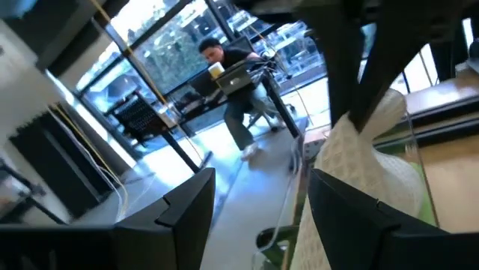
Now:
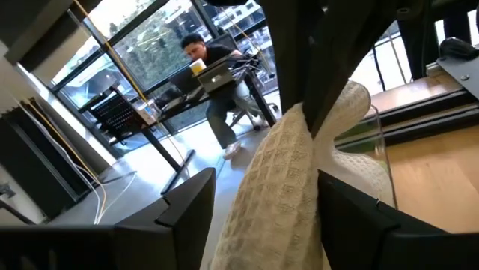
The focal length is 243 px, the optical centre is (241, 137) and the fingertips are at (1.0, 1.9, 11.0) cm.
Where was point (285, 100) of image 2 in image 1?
[335, 109]
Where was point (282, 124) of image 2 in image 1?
[339, 131]
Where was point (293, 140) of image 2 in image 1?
[348, 145]
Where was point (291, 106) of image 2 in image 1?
[341, 115]
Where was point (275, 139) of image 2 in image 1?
[336, 145]
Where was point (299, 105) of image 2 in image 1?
[347, 114]
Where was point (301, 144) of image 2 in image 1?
[355, 148]
